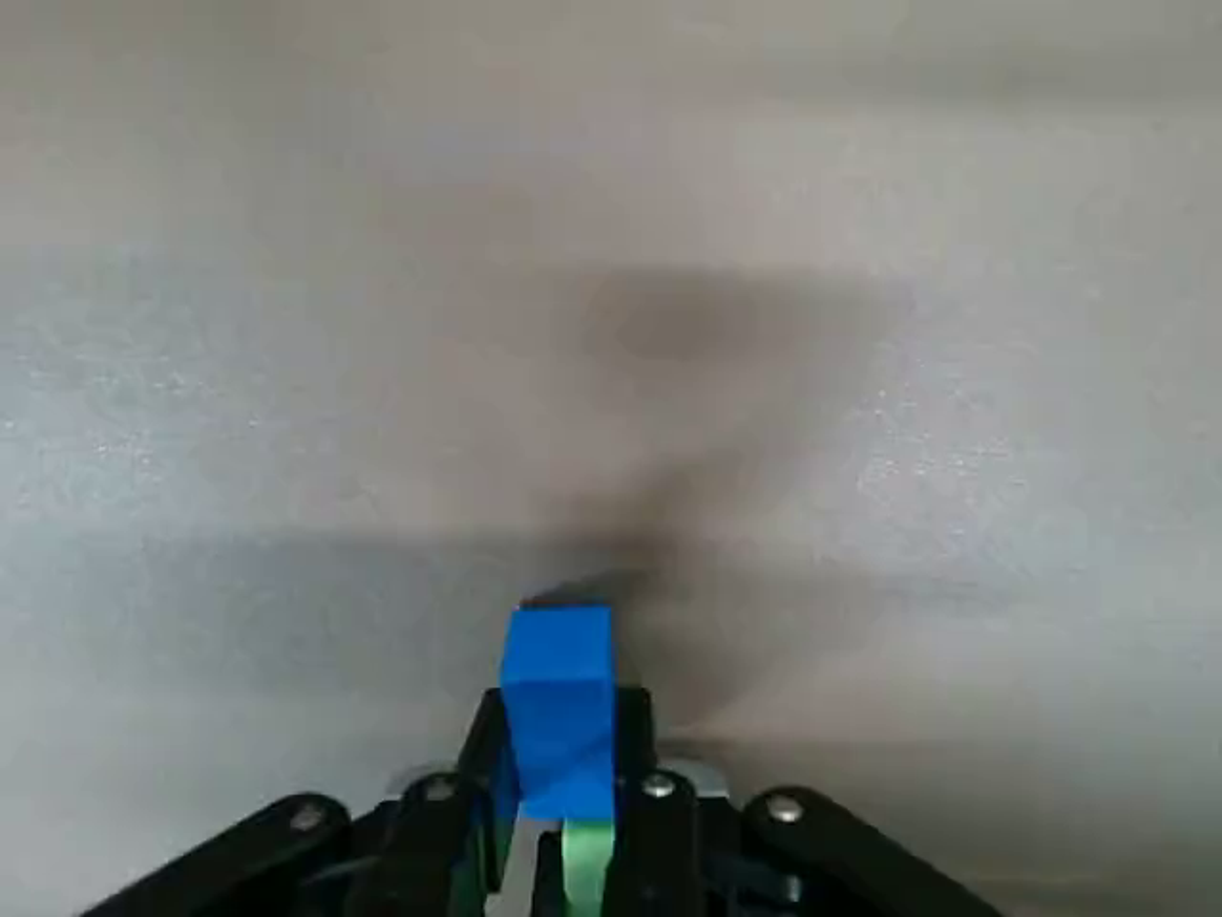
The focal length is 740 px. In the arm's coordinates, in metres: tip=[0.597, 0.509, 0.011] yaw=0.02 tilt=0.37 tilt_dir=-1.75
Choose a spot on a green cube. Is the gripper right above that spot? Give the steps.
Green cube: pixel (583, 860)
Where the gripper would land: (573, 720)
Offset right in the image ≈ 0.005 m
Offset up in the image ≈ -0.010 m
Image right, in the arm's axes = (cos(yaw), sin(yaw)) = (cos(0.02), sin(0.02)) = (1.000, 0.020)
Image up, in the arm's axes = (-sin(yaw), cos(yaw)) = (-0.020, 1.000)
Move = offset right * image right + offset up * image up = 0.005 * (1.000, 0.020) + (-0.010) * (-0.020, 1.000) = (0.005, -0.010) m
Goal = tip + move = (0.597, 0.509) + (0.005, -0.010) = (0.602, 0.499) m
Length of the move = sqrt(0.005^2 + (-0.010)^2) = 0.011 m
Lined up (within 0.02 m)? 0.011 < 0.02, so yes
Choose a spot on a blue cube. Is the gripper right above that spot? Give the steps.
Blue cube: pixel (560, 698)
Where the gripper would land: (573, 720)
Offset right in the image ≈ 0.002 m
Offset up in the image ≈ 0.029 m
Image right, in the arm's axes = (cos(yaw), sin(yaw)) = (cos(0.02), sin(0.02)) = (1.000, 0.020)
Image up, in the arm's axes = (-sin(yaw), cos(yaw)) = (-0.020, 1.000)
Move = offset right * image right + offset up * image up = 0.002 * (1.000, 0.020) + 0.029 * (-0.020, 1.000) = (0.001, 0.029) m
Goal = tip + move = (0.597, 0.509) + (0.001, 0.029) = (0.598, 0.538) m
Length of the move = sqrt(0.001^2 + 0.029^2) = 0.029 m
Lined up (within 0.02 m)? 0.029 >= 0.02, so no
